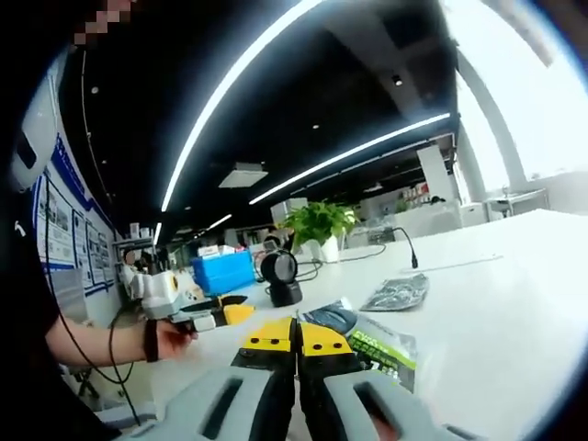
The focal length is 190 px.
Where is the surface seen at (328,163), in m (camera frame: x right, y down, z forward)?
(0.539, -1.485, 4.413)

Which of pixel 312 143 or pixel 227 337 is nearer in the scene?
pixel 227 337

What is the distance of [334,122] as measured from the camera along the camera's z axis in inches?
120.60

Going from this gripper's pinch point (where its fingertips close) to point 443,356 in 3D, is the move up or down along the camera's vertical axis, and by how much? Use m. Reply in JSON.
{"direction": "down", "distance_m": 0.081}

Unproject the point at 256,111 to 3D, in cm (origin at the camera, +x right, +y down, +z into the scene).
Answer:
(-71.1, -168.4, 242.2)

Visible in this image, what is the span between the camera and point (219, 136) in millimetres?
2729

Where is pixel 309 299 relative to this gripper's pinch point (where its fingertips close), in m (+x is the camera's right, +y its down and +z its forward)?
(-0.002, 0.125, 0.338)

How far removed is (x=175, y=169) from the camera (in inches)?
114.17

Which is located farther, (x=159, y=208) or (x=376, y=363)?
(x=159, y=208)

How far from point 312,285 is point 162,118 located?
2.863 metres

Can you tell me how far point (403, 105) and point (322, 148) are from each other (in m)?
1.951

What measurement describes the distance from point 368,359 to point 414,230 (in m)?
1.094

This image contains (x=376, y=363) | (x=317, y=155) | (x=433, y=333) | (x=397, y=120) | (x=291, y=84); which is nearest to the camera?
(x=376, y=363)

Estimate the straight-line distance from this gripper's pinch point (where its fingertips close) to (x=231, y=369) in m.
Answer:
0.082

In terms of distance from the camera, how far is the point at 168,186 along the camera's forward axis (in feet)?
11.475

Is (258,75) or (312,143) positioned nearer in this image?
(258,75)

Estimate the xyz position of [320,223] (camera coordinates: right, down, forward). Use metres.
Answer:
(0.070, -0.016, 0.929)

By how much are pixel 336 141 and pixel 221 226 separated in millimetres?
4265

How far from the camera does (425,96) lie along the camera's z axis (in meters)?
2.344

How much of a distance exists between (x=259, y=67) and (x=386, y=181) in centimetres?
494.0

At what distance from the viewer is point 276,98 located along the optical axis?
2247 millimetres

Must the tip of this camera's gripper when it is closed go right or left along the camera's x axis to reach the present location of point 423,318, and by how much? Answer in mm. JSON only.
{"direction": "right", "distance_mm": 162}

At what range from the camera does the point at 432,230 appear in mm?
947

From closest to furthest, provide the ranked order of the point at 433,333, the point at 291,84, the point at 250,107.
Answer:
the point at 433,333 < the point at 291,84 < the point at 250,107

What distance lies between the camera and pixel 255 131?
2.914m

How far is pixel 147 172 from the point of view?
2.795 m

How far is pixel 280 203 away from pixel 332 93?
157.57 inches
